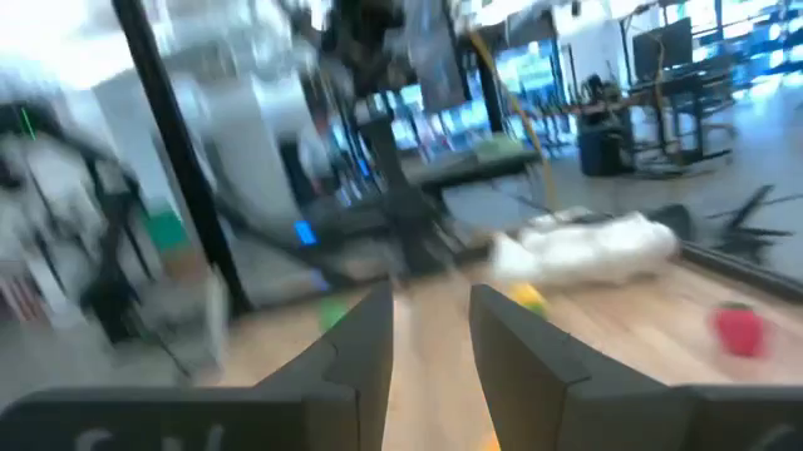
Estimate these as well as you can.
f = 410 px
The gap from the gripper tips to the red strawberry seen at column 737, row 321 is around 401 millimetres.
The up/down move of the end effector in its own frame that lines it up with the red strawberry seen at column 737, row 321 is 155 millimetres down.
